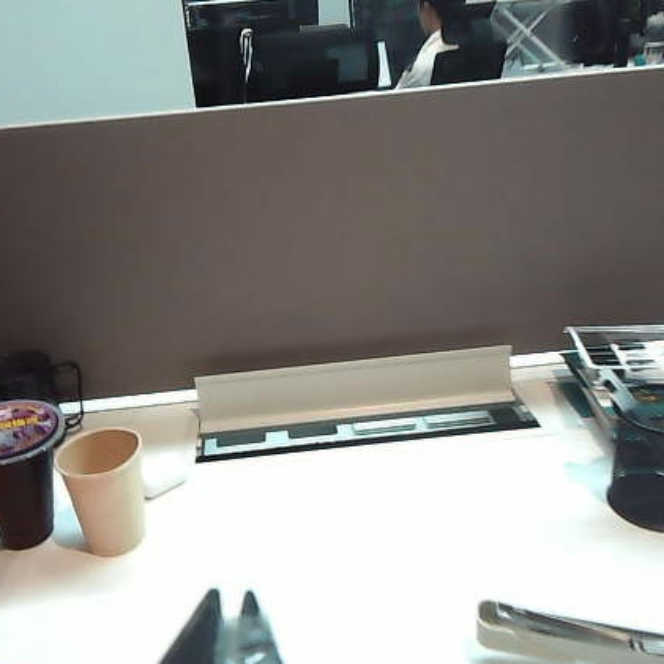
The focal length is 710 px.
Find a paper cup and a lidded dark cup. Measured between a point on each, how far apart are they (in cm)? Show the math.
Paper cup: pixel (103, 489), depth ≈ 59.0 cm
Lidded dark cup: pixel (11, 470), depth ≈ 59.2 cm
Offset in the image plane ≈ 7.7 cm
Depth offset = 59.2 - 59.0 = 0.2 cm
Straight-line distance = √(offset in the image plane² + depth offset²) = √(7.7² + 0.2²) = 7.7 cm
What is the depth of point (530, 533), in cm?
61.1
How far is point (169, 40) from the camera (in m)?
2.767
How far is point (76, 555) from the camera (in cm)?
63.2
